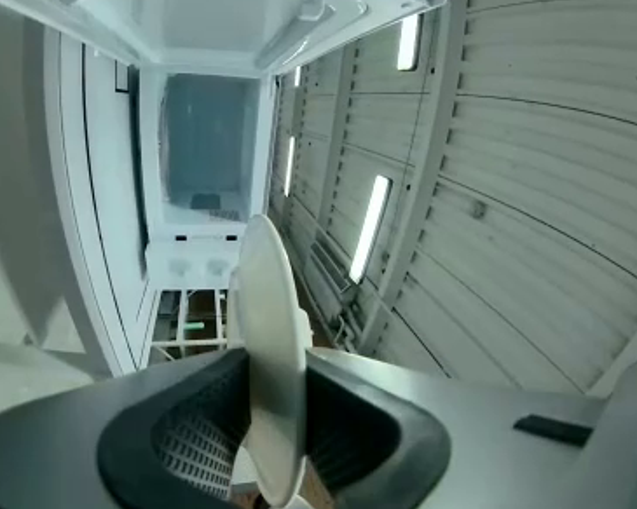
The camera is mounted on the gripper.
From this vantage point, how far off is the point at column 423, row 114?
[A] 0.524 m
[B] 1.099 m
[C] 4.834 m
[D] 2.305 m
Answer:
[D] 2.305 m
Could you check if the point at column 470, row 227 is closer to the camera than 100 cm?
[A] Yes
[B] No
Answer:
[B] No
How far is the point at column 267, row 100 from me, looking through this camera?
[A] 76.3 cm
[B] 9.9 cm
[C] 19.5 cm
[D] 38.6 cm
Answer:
[D] 38.6 cm
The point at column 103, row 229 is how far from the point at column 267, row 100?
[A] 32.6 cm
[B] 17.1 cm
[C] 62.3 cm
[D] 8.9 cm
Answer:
[A] 32.6 cm
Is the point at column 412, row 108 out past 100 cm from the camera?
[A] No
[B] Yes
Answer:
[B] Yes
